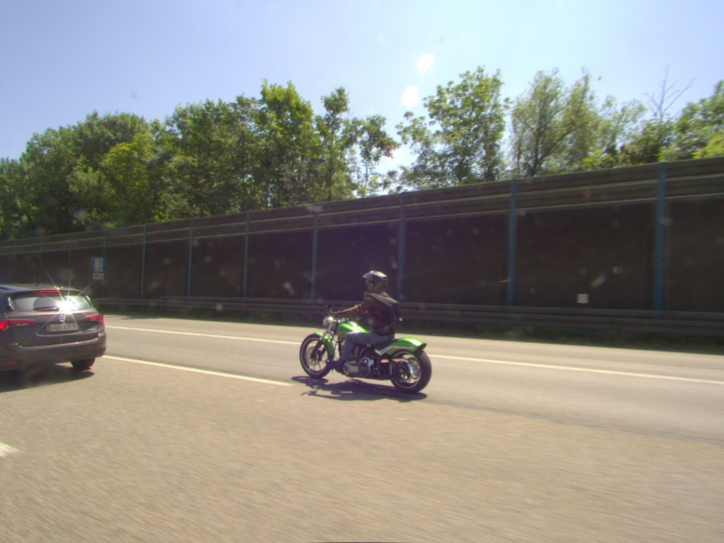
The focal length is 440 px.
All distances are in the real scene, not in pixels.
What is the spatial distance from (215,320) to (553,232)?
13509mm

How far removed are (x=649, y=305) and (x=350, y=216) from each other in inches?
414

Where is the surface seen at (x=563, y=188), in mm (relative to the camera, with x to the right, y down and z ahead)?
(6235, -2476, 13938)

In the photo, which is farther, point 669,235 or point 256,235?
point 256,235

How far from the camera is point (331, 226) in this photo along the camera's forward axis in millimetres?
18415

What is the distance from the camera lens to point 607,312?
12.1 metres

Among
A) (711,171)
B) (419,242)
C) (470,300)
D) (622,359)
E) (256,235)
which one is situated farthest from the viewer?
(256,235)

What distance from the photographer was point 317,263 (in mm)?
18501

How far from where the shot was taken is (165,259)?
2380 centimetres

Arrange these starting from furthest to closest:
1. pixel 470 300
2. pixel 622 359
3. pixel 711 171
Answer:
pixel 470 300 > pixel 711 171 > pixel 622 359

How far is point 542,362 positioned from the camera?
889cm

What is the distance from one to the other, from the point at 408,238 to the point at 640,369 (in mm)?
9409

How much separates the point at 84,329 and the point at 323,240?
40.0 feet

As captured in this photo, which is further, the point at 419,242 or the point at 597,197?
the point at 419,242

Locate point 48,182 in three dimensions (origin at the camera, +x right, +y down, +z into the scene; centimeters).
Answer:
(-2802, -761, 3939)

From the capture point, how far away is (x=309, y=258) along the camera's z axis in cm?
1881

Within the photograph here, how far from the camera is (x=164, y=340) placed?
38.9 ft

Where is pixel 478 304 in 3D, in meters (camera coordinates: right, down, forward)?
(3.93, 1.08, 14.99)

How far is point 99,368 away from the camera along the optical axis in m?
7.63

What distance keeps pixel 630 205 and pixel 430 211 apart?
6152mm

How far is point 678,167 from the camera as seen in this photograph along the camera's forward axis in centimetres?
1245

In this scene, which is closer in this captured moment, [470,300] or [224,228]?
[470,300]

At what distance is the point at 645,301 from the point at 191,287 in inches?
769
